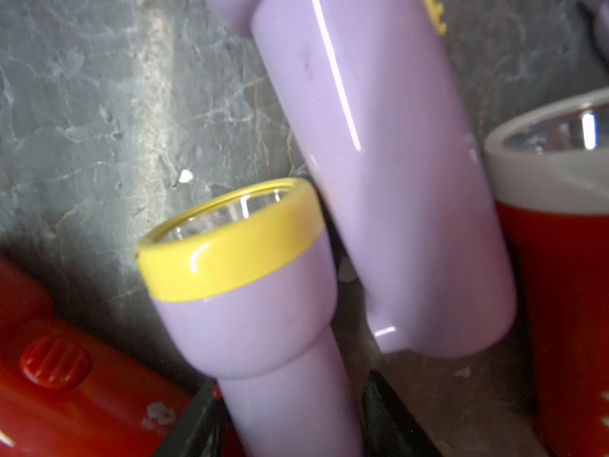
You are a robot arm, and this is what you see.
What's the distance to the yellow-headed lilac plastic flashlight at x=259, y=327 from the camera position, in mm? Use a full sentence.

Along the camera's viewing axis, the yellow-headed lilac plastic flashlight at x=259, y=327 is 57 mm out.

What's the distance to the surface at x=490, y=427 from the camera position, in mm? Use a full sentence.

Along the camera's viewing axis, the surface at x=490, y=427 is 120 mm out.

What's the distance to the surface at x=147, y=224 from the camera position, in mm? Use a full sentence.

Along the camera's viewing axis, the surface at x=147, y=224 is 94 mm out.

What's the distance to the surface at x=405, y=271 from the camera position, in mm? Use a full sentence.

Along the camera's viewing axis, the surface at x=405, y=271 is 67 mm out.

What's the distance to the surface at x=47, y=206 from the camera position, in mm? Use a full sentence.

Along the camera's viewing axis, the surface at x=47, y=206 is 91 mm out.

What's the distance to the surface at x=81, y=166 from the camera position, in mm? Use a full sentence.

Along the camera's viewing axis, the surface at x=81, y=166 is 88 mm out.

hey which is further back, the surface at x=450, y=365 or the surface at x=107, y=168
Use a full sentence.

Between the surface at x=450, y=365 and the surface at x=107, y=168, the object deeper in the scene is the surface at x=450, y=365.

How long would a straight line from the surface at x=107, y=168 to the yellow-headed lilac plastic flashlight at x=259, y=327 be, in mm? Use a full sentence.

The actual distance between the surface at x=107, y=168 and the yellow-headed lilac plastic flashlight at x=259, y=327 is close to 75 mm.

